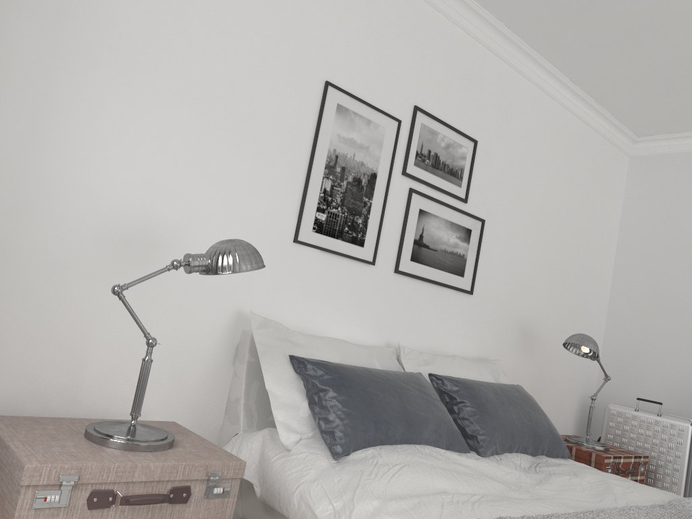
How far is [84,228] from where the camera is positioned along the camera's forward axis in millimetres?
2217

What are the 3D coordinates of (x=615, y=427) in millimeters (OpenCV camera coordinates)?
(2008, 1249, 4458)

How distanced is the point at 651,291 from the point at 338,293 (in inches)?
119

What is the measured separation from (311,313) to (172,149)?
3.37 feet

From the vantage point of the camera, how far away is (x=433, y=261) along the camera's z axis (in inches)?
138

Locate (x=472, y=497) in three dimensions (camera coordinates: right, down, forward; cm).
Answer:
(42, 79, 200)

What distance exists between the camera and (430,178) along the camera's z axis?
3462 millimetres

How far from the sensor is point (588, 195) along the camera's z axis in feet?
15.5

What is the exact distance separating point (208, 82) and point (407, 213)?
1328 mm

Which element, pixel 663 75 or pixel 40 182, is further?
pixel 663 75

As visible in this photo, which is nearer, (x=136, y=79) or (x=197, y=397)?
(x=136, y=79)

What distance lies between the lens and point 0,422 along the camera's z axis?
180cm

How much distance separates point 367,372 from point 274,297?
573 mm

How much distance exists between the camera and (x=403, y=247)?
334 cm

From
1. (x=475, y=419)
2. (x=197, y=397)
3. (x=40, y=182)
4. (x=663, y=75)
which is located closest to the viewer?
(x=40, y=182)

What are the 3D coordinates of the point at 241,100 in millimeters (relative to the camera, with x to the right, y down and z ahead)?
(-458, -698, 2629)

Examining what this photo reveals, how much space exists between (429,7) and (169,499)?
9.45ft

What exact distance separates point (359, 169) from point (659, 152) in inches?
125

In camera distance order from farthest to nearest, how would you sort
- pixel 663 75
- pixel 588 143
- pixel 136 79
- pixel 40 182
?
1. pixel 588 143
2. pixel 663 75
3. pixel 136 79
4. pixel 40 182

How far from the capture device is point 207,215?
2.55 m

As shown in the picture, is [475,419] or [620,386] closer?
[475,419]

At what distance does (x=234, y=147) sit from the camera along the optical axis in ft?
8.58

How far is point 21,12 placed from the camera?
205 centimetres
